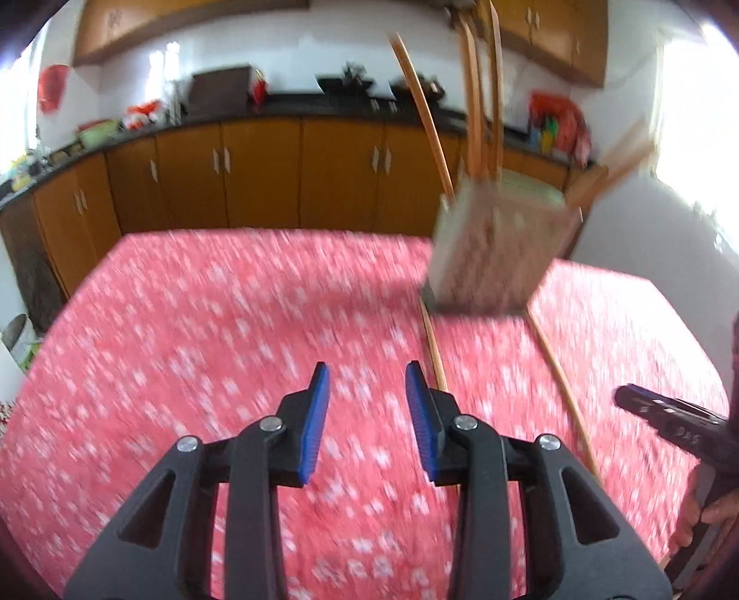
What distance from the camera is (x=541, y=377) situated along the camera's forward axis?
0.236m

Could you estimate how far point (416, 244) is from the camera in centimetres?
39.4

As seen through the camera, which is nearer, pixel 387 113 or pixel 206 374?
pixel 206 374

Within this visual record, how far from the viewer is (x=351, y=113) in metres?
1.055

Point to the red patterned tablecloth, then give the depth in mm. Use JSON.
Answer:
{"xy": [231, 323], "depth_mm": 244}

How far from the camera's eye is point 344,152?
3.858 feet

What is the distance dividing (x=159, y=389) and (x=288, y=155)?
123.3cm

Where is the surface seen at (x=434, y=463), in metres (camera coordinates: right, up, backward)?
(0.017, -0.043, -0.065)

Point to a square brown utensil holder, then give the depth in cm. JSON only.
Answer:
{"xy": [499, 249], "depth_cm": 23.6}

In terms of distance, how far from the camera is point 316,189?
1.276 meters

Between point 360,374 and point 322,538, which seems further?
point 360,374

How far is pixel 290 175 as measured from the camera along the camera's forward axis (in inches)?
47.56

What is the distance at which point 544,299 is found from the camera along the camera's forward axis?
34.3 cm

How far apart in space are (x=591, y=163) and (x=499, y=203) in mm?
2095

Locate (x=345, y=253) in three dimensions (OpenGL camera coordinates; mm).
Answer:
(-29, 61, -355)

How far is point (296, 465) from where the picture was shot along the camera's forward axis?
0.206 ft

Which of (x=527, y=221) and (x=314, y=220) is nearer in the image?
(x=527, y=221)

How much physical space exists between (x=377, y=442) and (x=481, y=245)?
0.596 ft

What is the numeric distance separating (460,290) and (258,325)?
0.637 feet
